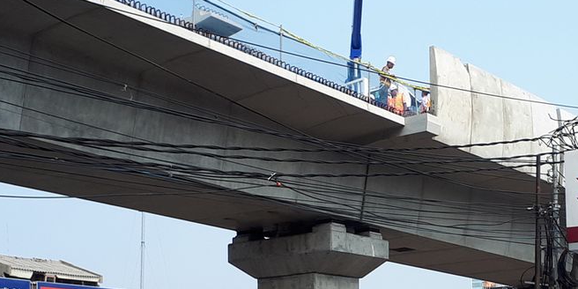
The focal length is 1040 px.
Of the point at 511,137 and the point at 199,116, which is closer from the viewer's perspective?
the point at 199,116

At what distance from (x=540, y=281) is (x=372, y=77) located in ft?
19.5

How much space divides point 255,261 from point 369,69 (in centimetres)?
644

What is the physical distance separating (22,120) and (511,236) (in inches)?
667

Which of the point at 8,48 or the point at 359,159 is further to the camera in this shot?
the point at 359,159

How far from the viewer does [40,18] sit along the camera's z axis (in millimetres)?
16295

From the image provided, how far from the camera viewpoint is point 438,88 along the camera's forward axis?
2288 centimetres

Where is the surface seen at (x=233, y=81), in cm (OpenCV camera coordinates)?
(-104, -117, 1934)

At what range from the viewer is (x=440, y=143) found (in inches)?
892

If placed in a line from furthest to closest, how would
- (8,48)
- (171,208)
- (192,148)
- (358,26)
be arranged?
(358,26) > (171,208) > (192,148) > (8,48)

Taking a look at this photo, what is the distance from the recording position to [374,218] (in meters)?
24.7

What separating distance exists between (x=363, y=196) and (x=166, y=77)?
714 centimetres

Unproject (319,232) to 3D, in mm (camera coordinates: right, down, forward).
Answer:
(708, 2040, 24166)

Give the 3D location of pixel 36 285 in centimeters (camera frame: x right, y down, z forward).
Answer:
(-564, 314, 2325)

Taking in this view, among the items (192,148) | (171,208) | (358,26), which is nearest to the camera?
(192,148)

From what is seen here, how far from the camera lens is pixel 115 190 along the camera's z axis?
21141mm

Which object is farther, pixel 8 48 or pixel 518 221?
pixel 518 221

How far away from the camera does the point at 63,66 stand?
17361mm

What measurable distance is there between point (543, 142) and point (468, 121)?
3539mm

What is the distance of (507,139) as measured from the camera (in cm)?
2529

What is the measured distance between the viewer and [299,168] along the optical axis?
73.7 feet

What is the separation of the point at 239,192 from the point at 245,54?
3626mm

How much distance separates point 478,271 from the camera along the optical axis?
32.6 metres
